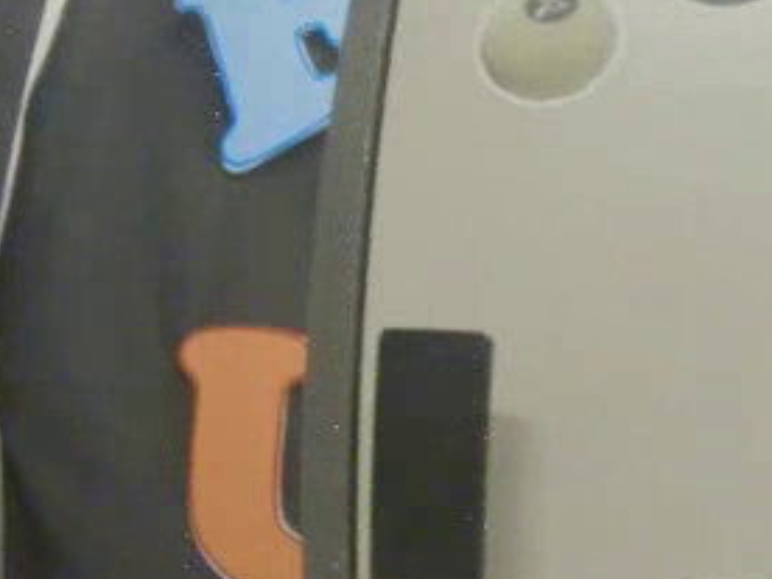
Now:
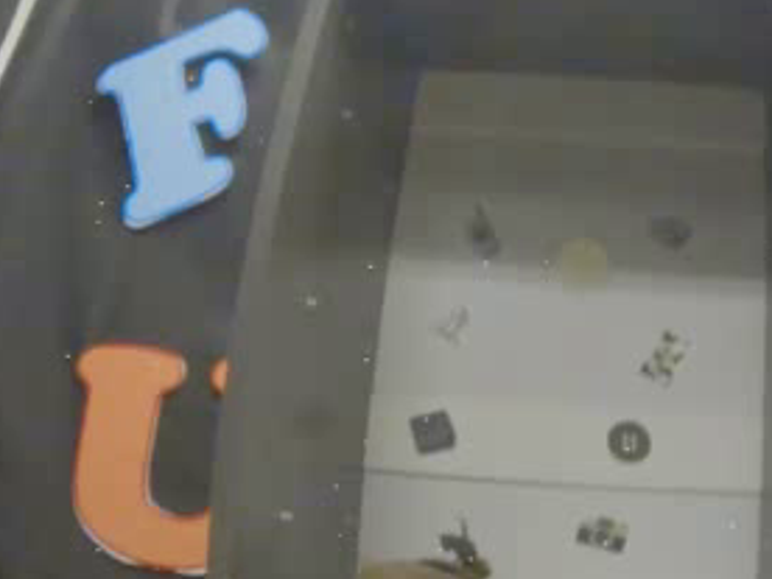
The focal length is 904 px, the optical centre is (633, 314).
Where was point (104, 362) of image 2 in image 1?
[213, 349]
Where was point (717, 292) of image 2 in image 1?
out of view
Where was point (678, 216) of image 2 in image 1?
out of view
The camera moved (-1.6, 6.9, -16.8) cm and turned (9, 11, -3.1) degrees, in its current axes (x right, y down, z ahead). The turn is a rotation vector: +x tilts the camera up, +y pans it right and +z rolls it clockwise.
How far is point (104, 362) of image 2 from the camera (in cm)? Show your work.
In image 1: (213, 349)
Lens distortion: too large to triangulate
Depth by eye: about 99.2 cm
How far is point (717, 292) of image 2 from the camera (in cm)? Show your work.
In image 1: out of view, so can't triangulate
Depth by eye: about 84.2 cm
